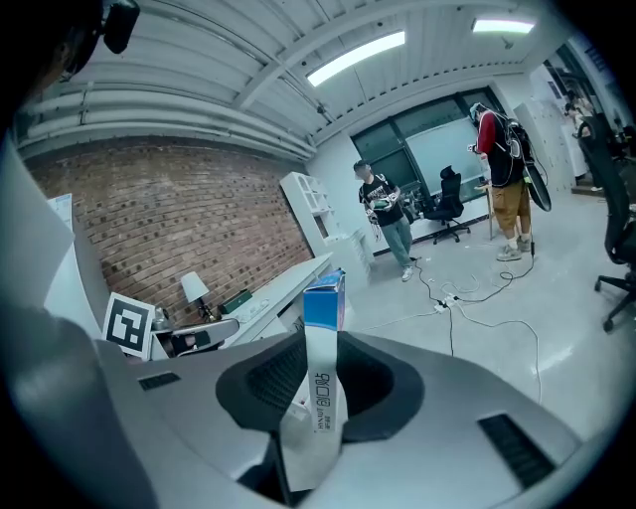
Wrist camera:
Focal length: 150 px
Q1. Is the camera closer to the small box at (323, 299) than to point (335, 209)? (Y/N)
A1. Y

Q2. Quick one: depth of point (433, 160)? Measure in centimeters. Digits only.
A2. 243.8

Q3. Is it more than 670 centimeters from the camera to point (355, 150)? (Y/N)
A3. N

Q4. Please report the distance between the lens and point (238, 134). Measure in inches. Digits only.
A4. 60.6

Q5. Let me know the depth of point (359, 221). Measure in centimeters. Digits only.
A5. 320.2

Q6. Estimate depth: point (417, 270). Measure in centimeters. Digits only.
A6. 186.1

